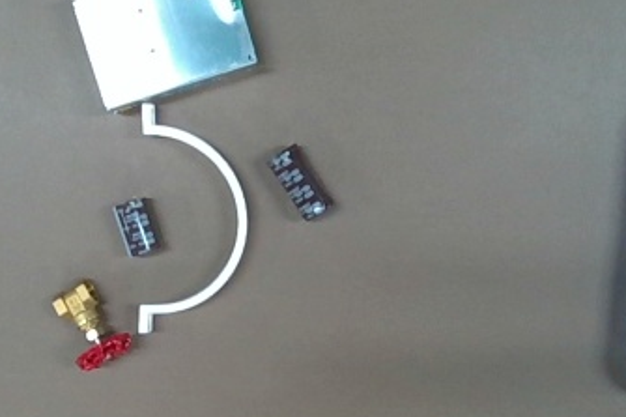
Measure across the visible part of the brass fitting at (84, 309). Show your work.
True size ≈ 4.5 cm
Edge pixels: (68, 292), (103, 328)
Size in pixels = √((103 - 68)² + (328 - 292)²) = 50 px
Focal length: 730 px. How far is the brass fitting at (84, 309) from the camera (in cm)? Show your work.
Distance from the camera = focal length · true size / size in pixels = 730 · 4.5 / 50 = 65.7 cm
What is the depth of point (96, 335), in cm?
63.9
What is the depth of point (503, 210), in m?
0.630
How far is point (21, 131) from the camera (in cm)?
63.8
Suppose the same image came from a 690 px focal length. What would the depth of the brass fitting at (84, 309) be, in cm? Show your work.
Distance from the camera = focal length · true size / size in pixels = 690 · 4.5 / 50 = 62.1 cm
